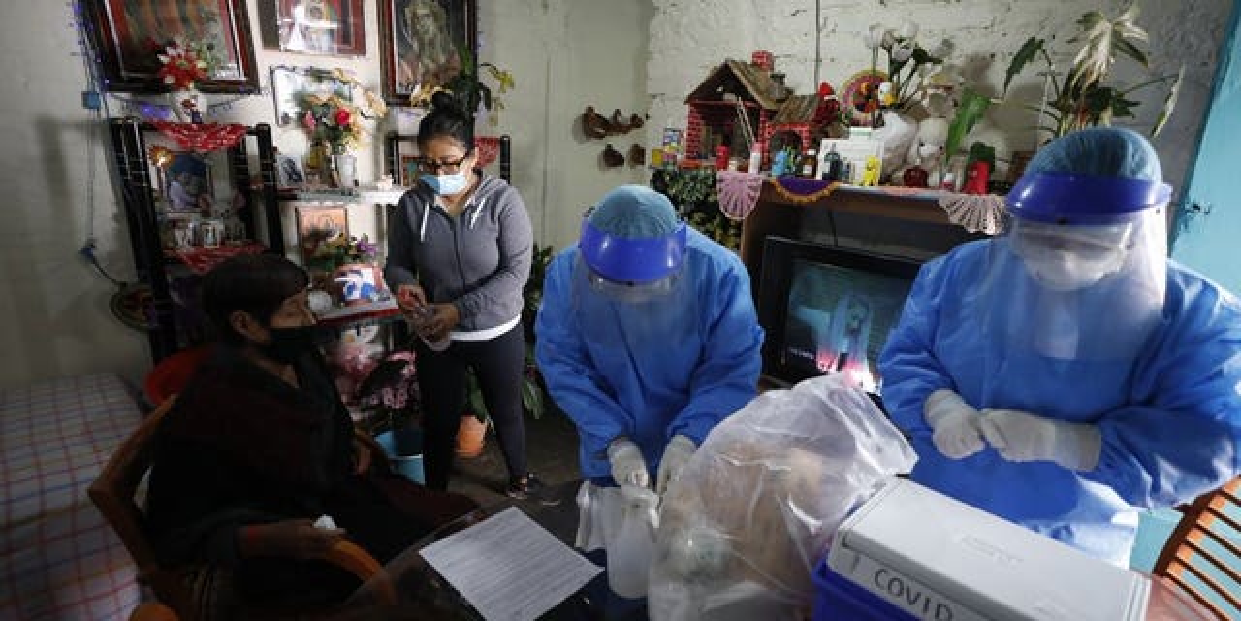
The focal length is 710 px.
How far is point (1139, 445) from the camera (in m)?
1.455
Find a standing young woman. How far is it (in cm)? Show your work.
Location: (462, 292)
Opposite edges: (443, 94), (509, 493)
Apparent size = sqrt((509 - 443)**2 + (493 - 94)**2) = 404 px
Actual size ~ 159.0 cm
Depth = focal length * actual size / apparent size = 710 * 159.0 / 404 = 279.4 cm
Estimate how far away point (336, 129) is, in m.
3.525
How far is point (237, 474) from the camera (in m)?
1.841
